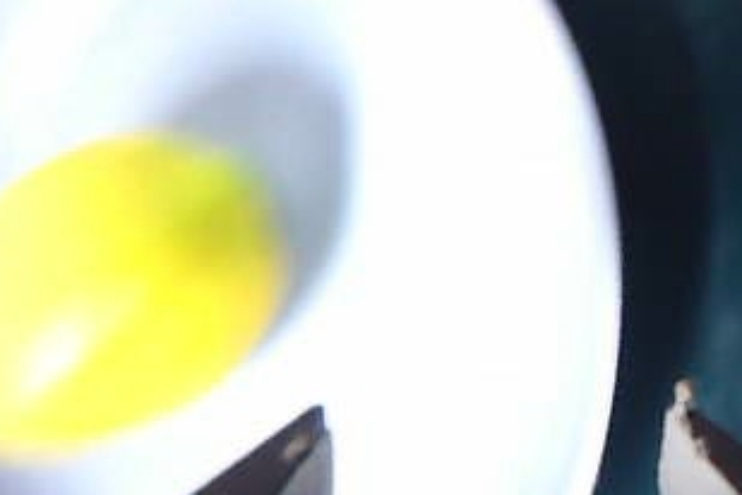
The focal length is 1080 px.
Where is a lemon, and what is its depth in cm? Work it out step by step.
Pixel: (121, 277)
Edges: (39, 168), (152, 415)
Apparent size = sqrt((152 - 39)^2 + (415 - 168)^2) = 272 px
True size ≈ 5.1 cm
Distance from the camera = focal length * true size / apparent size = 1080 * 5.1 / 272 = 20.2 cm
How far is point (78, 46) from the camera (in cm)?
25.2
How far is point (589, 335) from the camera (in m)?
0.177
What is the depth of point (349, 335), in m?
0.225
